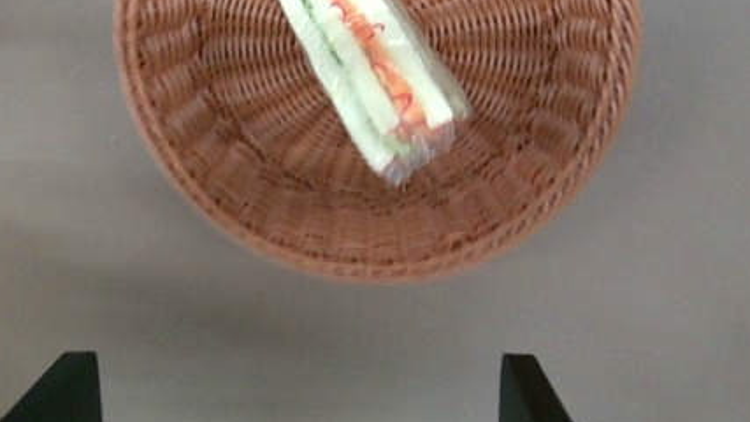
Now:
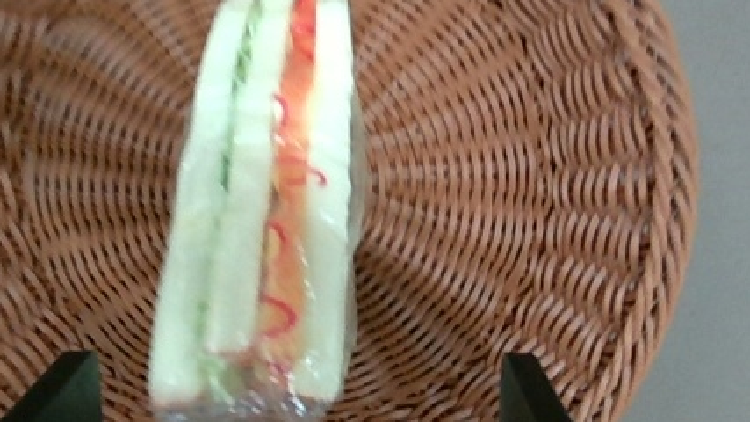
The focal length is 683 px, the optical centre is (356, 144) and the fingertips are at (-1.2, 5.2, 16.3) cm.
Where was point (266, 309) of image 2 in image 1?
[396, 102]
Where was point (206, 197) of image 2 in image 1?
[336, 74]
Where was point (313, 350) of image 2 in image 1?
[428, 102]
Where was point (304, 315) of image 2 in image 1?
[414, 91]
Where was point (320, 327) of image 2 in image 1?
[424, 91]
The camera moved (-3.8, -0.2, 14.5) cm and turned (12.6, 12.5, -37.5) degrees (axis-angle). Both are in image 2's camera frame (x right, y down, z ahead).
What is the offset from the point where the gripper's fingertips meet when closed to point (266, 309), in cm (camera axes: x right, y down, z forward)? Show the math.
In image 1: (396, 102)
Lens distortion: small
With the camera's turn undone = (396, 102) rotated by (-12.6, -12.5, 37.5) degrees = (225, 229)
Parallax in y = 229 - 309 = -80 px
Pixels from centre = 229 - 144 = 85 px
Depth = (focal length · move down - pixels from centre · move ahead) / parallax = (683 · (-0.2) - 85 · 14.5) / (-80) = (-136.6 - 1232.5) / (-80) = -1369.1 / (-80) = 17.1 cm
Right of the camera = (x - centre x) · depth / focal length = (266 - 356) · 17.1 / 683 = -2.3 cm
Down from the camera = (y - centre y) · depth / focal length = (309 - 144) · 17.1 / 683 = 4.1 cm
Offset = (right, down, depth) - fingertips = (-2.3, 4.1, 17.1) - (-1.2, 5.2, 16.3) = (-1.1, -1.1, 0.8) cm
Would the fingertips close on that exact spot? maybe
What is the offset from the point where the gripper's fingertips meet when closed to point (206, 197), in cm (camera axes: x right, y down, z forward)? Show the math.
In image 1: (336, 74)
Lens distortion: small
With the camera's turn undone = (336, 74) rotated by (-12.6, -12.5, 37.5) degrees = (194, 169)
Parallax in y = 169 - 197 = -28 px
Pixels from centre = 169 - 144 = 25 px
Depth = (focal length · move down - pixels from centre · move ahead) / parallax = (683 · (-0.2) - 25 · 14.5) / (-28) = (-136.6 - 362.5) / (-28) = -499.1 / (-28) = 17.8 cm
Right of the camera = (x - centre x) · depth / focal length = (206 - 356) · 17.8 / 683 = -3.9 cm
Down from the camera = (y - centre y) · depth / focal length = (197 - 144) · 17.8 / 683 = 1.4 cm
Offset = (right, down, depth) - fingertips = (-3.9, 1.4, 17.8) - (-1.2, 5.2, 16.3) = (-2.7, -3.8, 1.5) cm
Would the fingertips close on that exact spot? no
